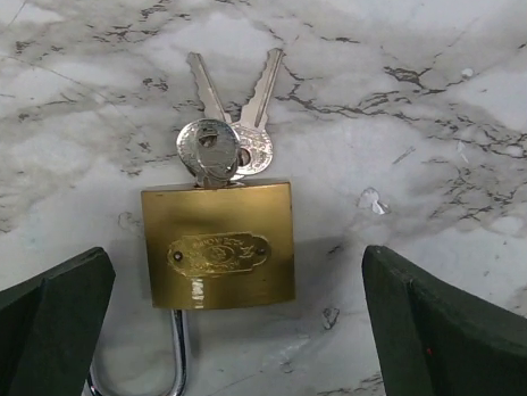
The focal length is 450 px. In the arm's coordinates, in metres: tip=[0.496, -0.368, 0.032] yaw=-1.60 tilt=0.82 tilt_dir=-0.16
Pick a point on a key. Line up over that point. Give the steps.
Key: at (209, 149)
Spot straight below the gripper: (235, 256)
Error right in the image ≈ -0.009 m
Error up in the image ≈ 0.035 m
Image right, in the arm's axes = (cos(yaw), sin(yaw)) = (cos(-1.60), sin(-1.60)) = (-0.029, -1.000)
Image up, in the arm's axes = (-sin(yaw), cos(yaw)) = (1.000, -0.029)
Move = error right · image right + error up · image up = -0.009 · (-0.029, -1.000) + 0.035 · (1.000, -0.029) = (0.035, 0.008) m
Goal = tip + move = (0.496, -0.368) + (0.035, 0.008) = (0.531, -0.360) m
Length of the move = √(0.035² + 0.008²) = 0.036 m
Lined up before moving (within 0.02 m)? 0.036 ≥ 0.02, so no
